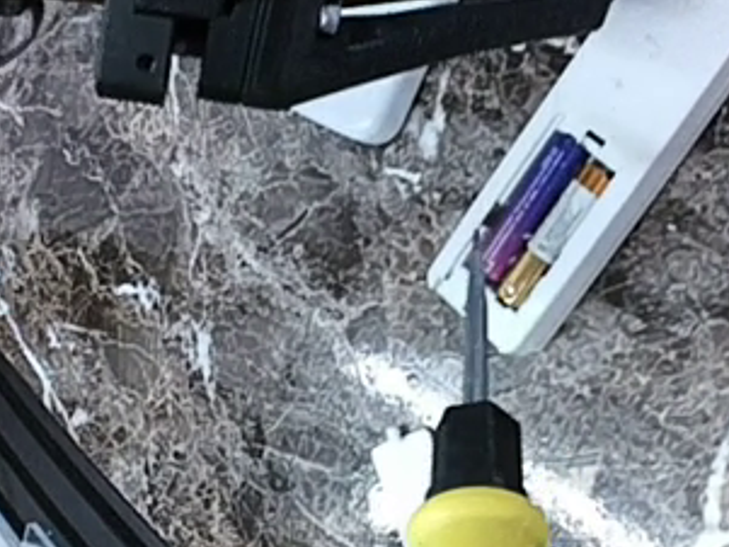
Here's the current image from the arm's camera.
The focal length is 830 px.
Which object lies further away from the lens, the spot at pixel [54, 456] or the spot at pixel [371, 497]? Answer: the spot at pixel [54, 456]
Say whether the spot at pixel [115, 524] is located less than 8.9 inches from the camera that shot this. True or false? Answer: false
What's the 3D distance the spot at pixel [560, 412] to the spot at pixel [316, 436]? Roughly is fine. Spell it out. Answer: four inches
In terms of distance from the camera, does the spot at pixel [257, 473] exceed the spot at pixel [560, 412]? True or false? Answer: true
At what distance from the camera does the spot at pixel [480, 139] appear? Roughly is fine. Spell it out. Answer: ten inches
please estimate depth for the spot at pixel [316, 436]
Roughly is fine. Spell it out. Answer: eleven inches
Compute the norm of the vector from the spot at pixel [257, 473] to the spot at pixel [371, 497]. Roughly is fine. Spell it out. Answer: two inches
